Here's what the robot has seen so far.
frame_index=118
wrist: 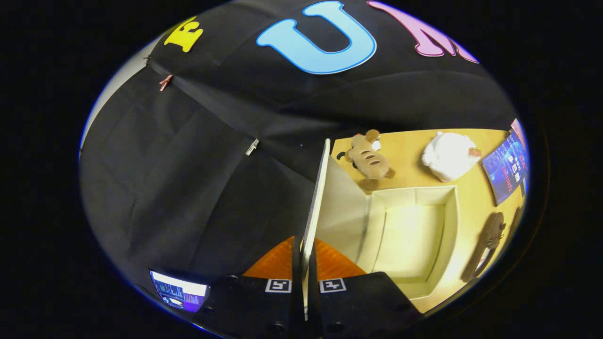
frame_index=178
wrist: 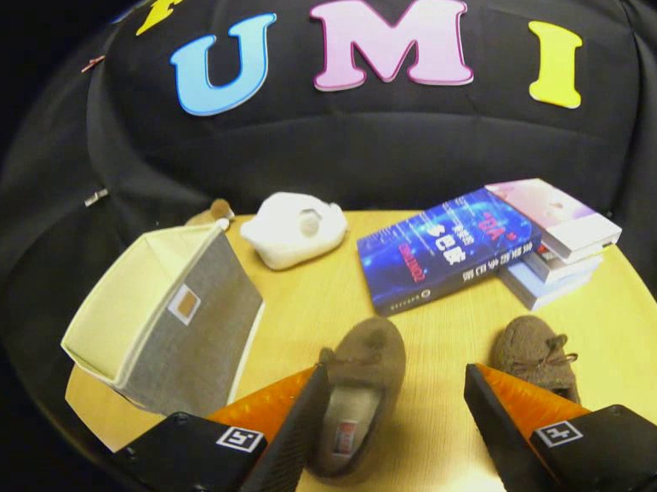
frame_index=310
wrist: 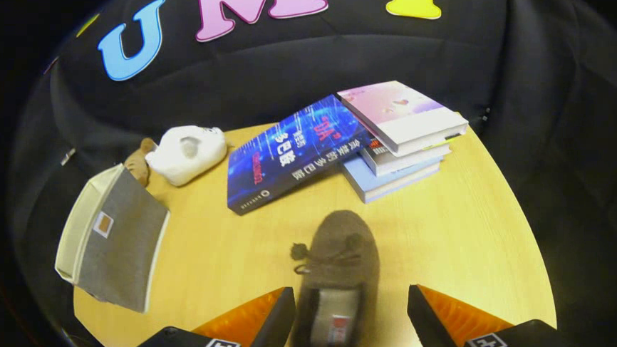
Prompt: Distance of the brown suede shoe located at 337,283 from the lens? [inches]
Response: Its depth is about 8.5 inches.

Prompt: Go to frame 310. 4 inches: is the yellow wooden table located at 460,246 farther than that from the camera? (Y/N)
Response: Y.

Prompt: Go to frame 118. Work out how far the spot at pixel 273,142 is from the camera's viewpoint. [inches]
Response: Somewhere near 33.0 inches.

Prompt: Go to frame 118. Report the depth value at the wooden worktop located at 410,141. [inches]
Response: Roughly 18.8 inches.

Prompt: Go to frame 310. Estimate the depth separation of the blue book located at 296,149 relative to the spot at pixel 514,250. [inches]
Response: 7.0 inches more distance.

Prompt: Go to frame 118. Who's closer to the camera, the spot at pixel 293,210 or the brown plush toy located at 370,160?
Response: It's the brown plush toy located at 370,160.

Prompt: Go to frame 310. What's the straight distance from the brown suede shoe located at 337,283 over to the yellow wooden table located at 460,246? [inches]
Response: Estimated: 7.1 inches.

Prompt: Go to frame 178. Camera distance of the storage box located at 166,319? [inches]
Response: 9.7 inches or so.

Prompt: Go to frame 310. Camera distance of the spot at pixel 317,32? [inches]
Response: Depth: 20.3 inches.

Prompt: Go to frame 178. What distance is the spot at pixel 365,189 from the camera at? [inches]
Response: 27.4 inches from the camera.

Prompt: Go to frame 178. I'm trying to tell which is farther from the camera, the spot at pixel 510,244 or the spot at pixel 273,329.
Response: The spot at pixel 273,329, it's more distant.

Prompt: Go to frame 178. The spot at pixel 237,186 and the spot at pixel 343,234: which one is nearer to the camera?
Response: Closer: the spot at pixel 343,234

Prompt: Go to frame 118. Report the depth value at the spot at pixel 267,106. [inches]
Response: Estimated at 25.6 inches.

